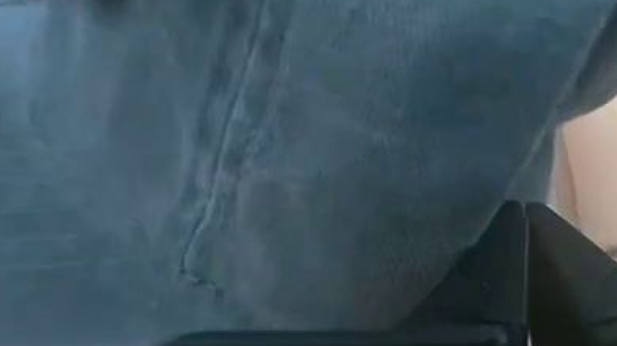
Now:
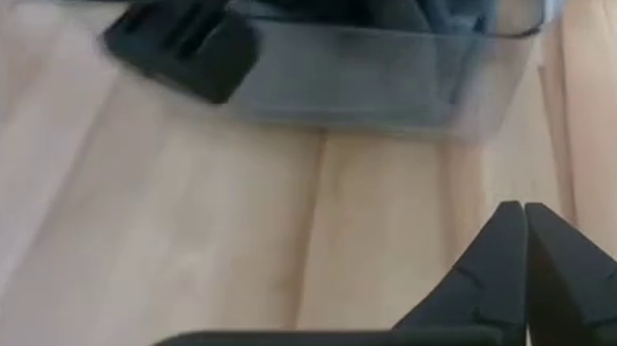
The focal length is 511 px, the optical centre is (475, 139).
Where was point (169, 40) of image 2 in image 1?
moved
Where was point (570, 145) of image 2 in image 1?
[575, 169]
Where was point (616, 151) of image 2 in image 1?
out of view
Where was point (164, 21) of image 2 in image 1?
moved
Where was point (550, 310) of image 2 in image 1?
on the gripper
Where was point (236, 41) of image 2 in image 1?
moved
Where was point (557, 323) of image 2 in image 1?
on the gripper
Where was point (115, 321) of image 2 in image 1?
out of view
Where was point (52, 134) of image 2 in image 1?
out of view
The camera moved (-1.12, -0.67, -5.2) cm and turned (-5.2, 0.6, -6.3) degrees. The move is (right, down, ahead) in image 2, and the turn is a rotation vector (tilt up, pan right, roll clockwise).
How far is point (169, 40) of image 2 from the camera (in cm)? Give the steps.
In image 1: it moved, so can't triangulate
Estimated depth ≈ 17.4 cm
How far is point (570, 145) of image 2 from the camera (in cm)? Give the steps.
In image 1: (575, 169)
Lens distortion: small
With the camera's turn undone = (575, 169) rotated by (5.2, -0.6, 6.3) degrees = (568, 133)
Disparity in y = 133 − 145 = -12 px
Pixels from centre = 133 − 139 = -6 px
Depth = (focal length × move down − pixels from centre × move ahead) ÷ disparity = (511 × (-0.67) − (-6) × (-5.2)) ÷ (-12) = (-342.37 − 31.2) ÷ (-12) = -373.57 ÷ (-12) = 31.1 cm
